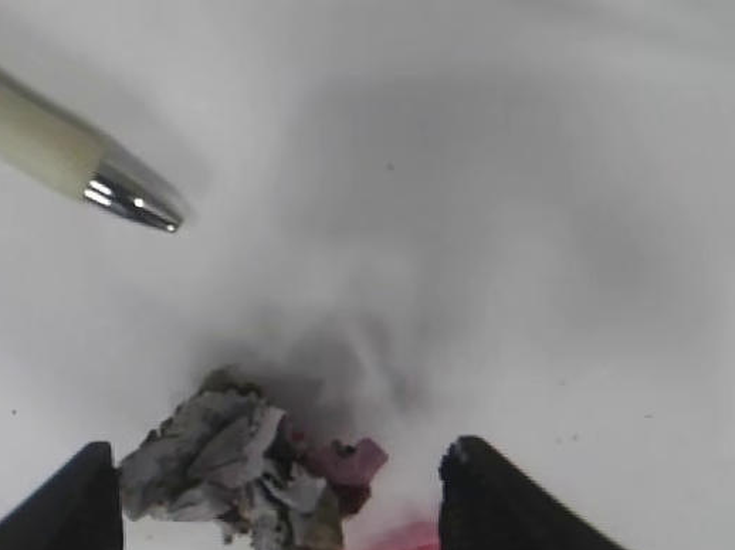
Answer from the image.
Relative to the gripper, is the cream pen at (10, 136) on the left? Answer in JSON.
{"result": true}
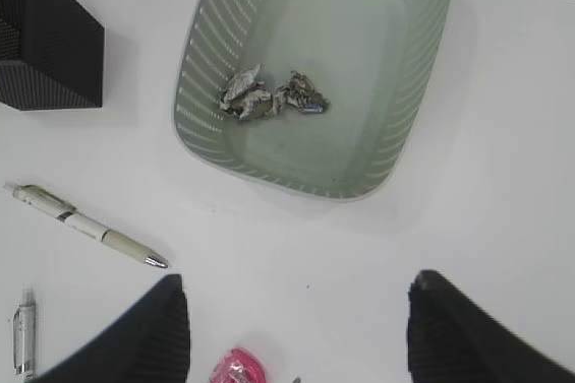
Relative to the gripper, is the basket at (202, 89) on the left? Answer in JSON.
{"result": true}
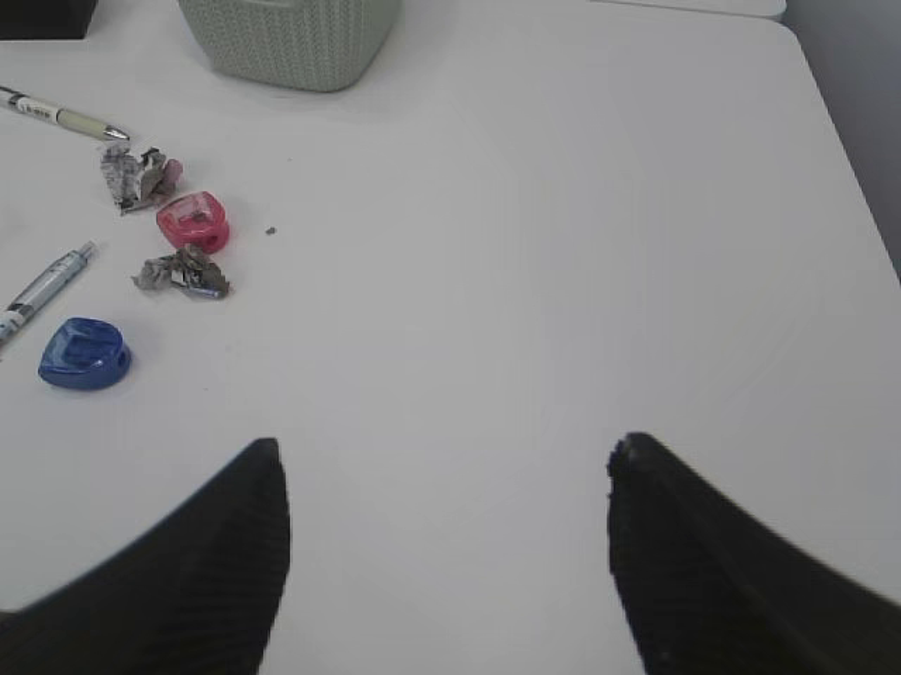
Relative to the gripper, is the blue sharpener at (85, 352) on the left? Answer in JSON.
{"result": true}
